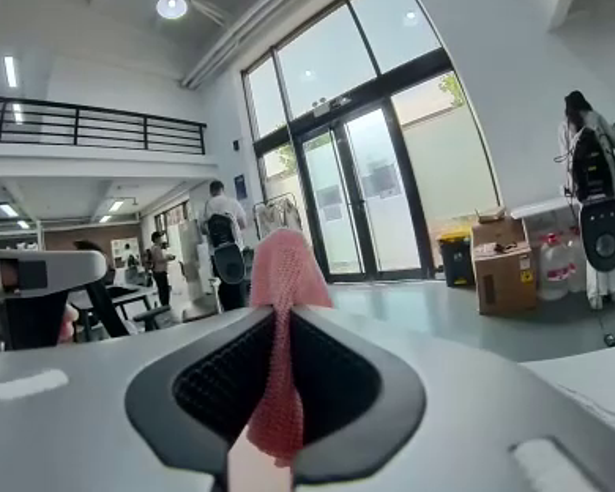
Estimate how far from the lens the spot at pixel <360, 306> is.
Somewhere near 2.701 m.
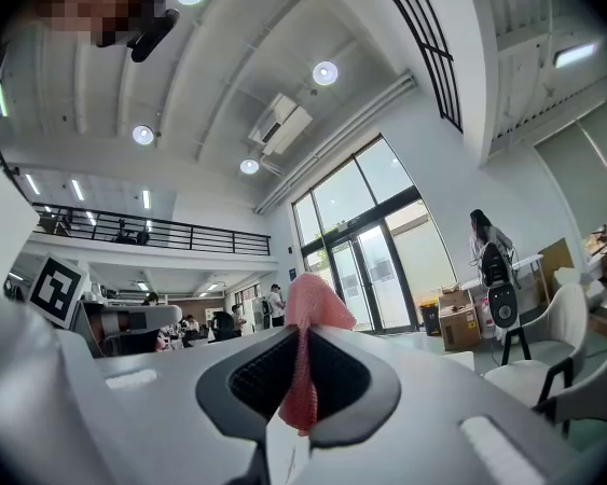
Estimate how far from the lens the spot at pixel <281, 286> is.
Somewhere near 4.970 m.
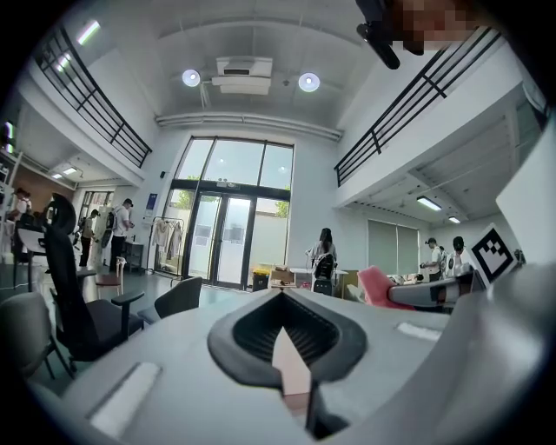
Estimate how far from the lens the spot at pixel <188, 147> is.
Somewhere near 3.345 m.
